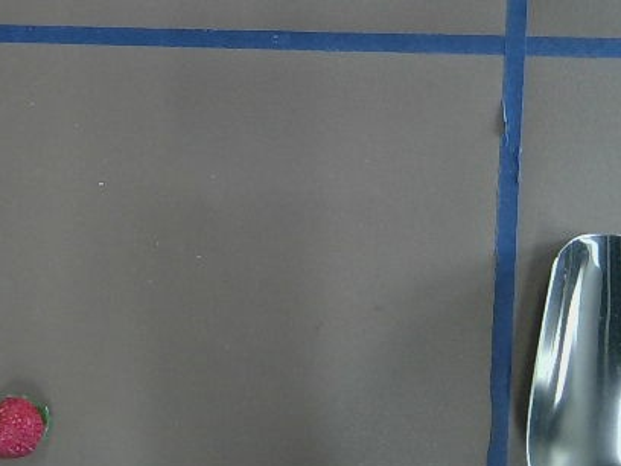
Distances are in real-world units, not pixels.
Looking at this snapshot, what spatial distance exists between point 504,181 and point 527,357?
8.8 centimetres

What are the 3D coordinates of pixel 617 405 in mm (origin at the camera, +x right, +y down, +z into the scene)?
(143, 80, 348)

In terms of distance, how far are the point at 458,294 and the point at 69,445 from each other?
0.726 ft

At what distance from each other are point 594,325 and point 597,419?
44 mm

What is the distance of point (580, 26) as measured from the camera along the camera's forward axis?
36.0 cm

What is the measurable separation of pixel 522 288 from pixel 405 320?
6.0 centimetres

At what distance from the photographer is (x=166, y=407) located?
1.234 feet

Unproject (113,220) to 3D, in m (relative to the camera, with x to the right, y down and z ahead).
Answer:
(-0.106, -0.007, 0.374)

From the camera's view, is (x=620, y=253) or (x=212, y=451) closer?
(x=620, y=253)

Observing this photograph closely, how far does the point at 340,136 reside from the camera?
367mm

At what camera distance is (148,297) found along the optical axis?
375mm

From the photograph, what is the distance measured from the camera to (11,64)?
1.224 feet

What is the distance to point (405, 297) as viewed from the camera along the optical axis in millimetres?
369

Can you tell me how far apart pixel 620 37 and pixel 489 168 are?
0.302 ft

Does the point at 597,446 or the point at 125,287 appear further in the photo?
the point at 125,287

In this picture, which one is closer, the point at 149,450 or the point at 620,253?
the point at 620,253

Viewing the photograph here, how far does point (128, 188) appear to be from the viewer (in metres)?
0.373

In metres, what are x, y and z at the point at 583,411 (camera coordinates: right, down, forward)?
(0.128, 0.084, 0.349)

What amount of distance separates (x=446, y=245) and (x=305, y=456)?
0.131 m

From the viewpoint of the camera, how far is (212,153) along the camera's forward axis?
370 millimetres

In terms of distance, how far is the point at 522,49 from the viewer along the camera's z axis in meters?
0.362
